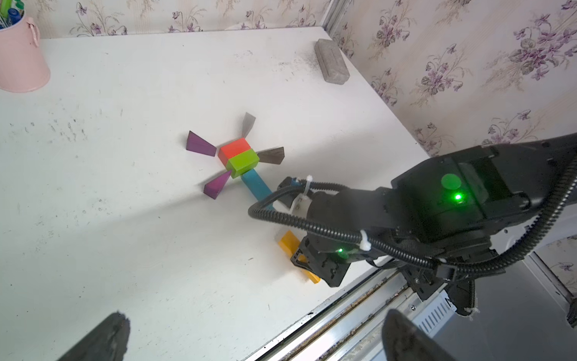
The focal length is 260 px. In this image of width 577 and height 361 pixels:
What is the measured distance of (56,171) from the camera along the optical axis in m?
0.382

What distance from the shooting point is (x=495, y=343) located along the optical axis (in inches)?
22.27

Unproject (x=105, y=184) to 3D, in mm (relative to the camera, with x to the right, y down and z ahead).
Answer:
(-313, 6, 404)

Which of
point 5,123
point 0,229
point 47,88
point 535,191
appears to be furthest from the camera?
point 47,88

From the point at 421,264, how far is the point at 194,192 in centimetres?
36.2

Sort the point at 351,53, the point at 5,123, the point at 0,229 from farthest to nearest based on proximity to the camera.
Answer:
1. the point at 351,53
2. the point at 5,123
3. the point at 0,229

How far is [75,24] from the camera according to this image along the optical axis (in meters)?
0.521

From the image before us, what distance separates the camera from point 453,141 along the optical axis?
82.7 centimetres

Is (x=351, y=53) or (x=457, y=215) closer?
(x=457, y=215)

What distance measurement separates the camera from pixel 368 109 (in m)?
0.805

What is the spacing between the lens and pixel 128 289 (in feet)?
1.156

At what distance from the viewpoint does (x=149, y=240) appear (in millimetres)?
394

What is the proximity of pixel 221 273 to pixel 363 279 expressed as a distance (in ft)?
0.905

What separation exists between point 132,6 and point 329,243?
2.220 ft

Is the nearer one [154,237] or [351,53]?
[154,237]

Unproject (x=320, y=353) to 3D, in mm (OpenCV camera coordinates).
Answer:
(49, 256, 424)

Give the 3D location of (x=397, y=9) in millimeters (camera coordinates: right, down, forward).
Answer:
(328, -492, 841)

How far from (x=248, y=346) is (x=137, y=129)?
1.352ft

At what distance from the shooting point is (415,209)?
28.0cm

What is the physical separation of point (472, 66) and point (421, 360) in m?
0.860

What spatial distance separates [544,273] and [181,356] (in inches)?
33.56

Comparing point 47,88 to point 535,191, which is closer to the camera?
point 535,191

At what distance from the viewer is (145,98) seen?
51.6 cm
